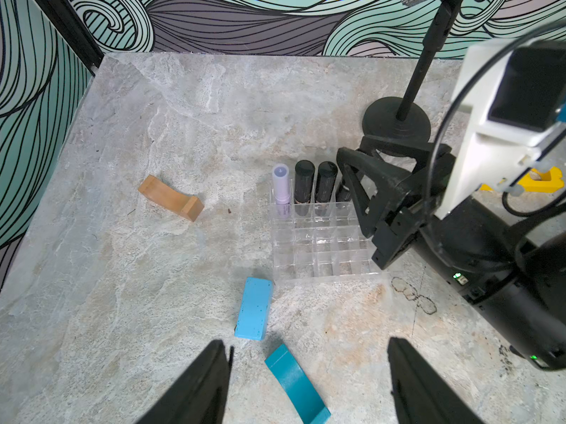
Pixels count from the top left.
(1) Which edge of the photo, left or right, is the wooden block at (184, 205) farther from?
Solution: Right
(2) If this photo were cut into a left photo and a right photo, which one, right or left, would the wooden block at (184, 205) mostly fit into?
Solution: Left
